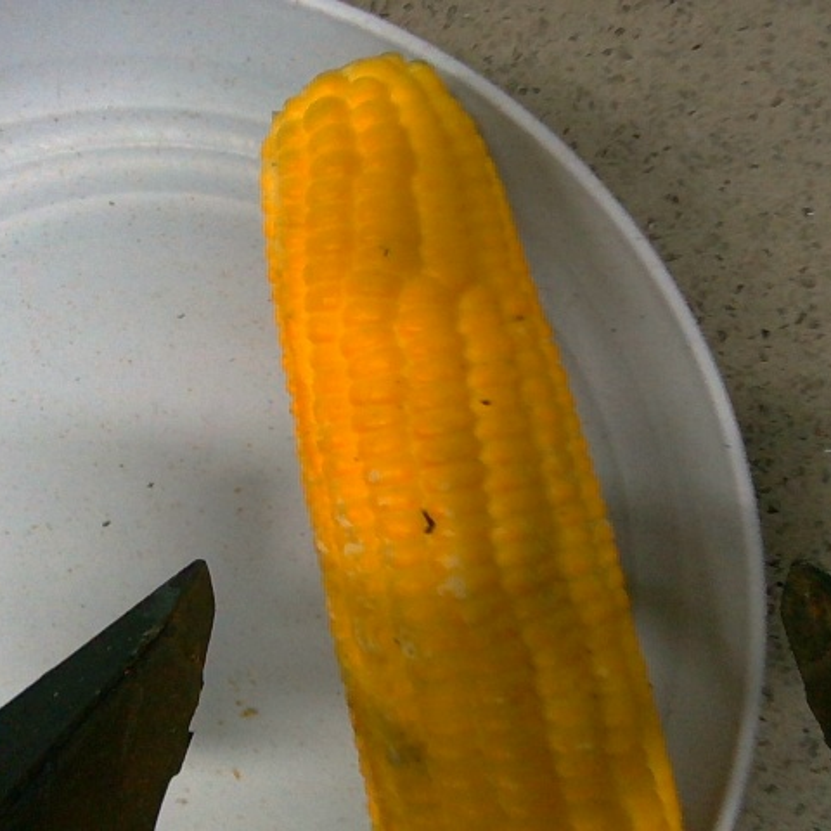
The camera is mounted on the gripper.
Could you work out the full three-part move from my fingertips to the corn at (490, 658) in cm?
=> 0.0 centimetres to the right, 0.3 centimetres down, 1.2 centimetres back.
